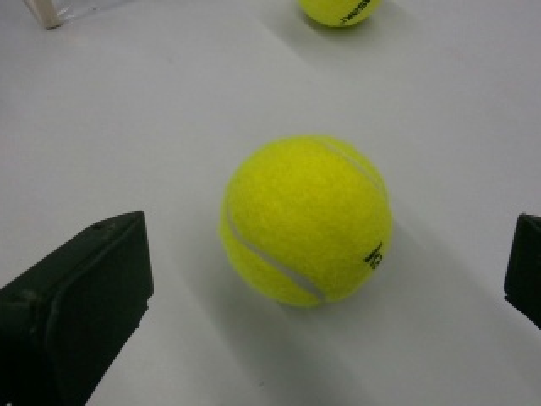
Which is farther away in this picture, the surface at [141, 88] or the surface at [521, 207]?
Of the surface at [141, 88] and the surface at [521, 207], the one farther from the camera is the surface at [141, 88].
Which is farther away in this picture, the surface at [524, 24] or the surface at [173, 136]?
Of the surface at [524, 24] and the surface at [173, 136], the one farther from the camera is the surface at [524, 24].
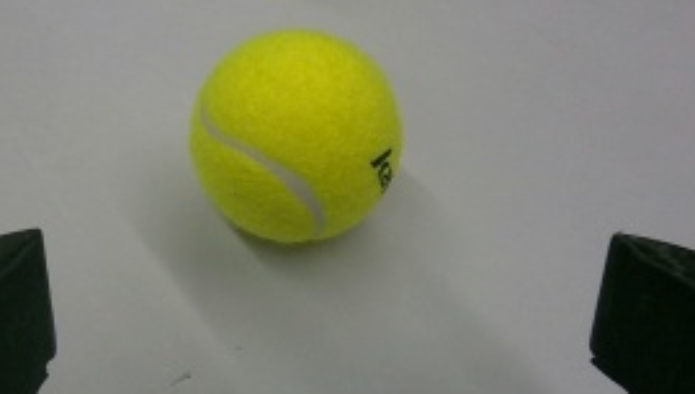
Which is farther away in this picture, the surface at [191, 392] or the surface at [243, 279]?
Of the surface at [191, 392] and the surface at [243, 279], the one farther from the camera is the surface at [243, 279].
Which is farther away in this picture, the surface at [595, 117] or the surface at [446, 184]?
Of the surface at [595, 117] and the surface at [446, 184], the one farther from the camera is the surface at [595, 117].
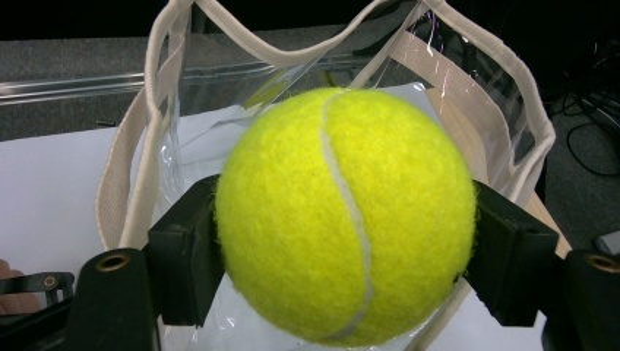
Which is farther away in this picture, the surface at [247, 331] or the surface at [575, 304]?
Of the surface at [247, 331] and the surface at [575, 304], the one farther from the camera is the surface at [247, 331].
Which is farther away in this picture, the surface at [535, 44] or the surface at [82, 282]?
Of the surface at [535, 44] and the surface at [82, 282], the one farther from the camera is the surface at [535, 44].
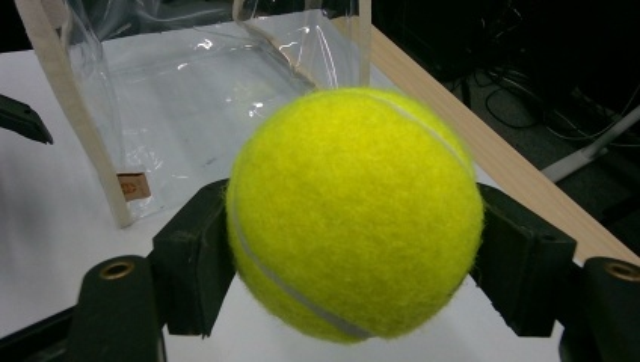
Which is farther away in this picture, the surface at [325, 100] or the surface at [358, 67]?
Of the surface at [325, 100] and the surface at [358, 67], the one farther from the camera is the surface at [358, 67].
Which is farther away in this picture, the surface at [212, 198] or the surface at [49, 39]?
Of the surface at [212, 198] and the surface at [49, 39], the one farther from the camera is the surface at [49, 39].
